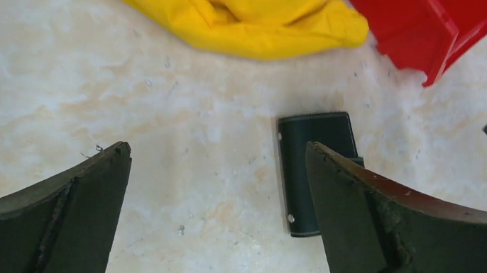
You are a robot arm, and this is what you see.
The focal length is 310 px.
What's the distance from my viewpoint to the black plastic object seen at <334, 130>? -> Approximately 28.4 centimeters.
